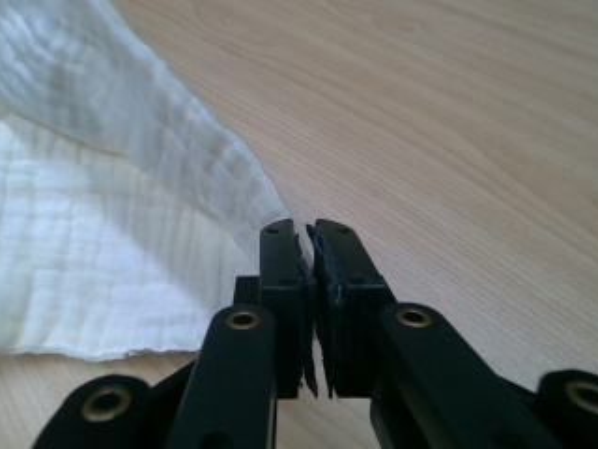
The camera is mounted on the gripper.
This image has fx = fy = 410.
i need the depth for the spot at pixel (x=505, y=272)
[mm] 168
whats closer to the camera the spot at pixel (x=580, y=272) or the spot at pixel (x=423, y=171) spot at pixel (x=580, y=272)
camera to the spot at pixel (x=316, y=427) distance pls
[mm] 136
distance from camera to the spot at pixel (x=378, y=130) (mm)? 212
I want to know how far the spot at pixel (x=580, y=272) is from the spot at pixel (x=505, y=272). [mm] 28
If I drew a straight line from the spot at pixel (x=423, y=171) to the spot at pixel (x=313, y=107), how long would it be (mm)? 69
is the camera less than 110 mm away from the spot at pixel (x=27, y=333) no
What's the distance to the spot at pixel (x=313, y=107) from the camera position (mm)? 222
